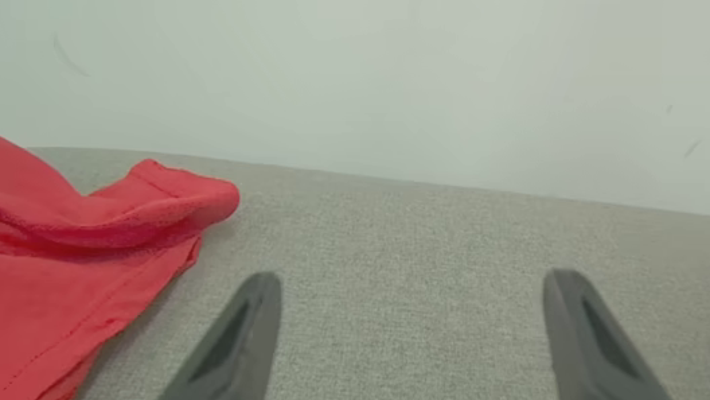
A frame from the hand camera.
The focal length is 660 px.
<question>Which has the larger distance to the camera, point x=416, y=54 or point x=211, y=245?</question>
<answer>Point x=416, y=54.</answer>
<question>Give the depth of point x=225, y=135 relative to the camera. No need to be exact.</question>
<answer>648 mm.</answer>
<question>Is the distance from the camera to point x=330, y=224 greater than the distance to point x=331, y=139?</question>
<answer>No.</answer>
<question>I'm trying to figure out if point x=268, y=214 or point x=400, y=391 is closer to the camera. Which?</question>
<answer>Point x=400, y=391.</answer>
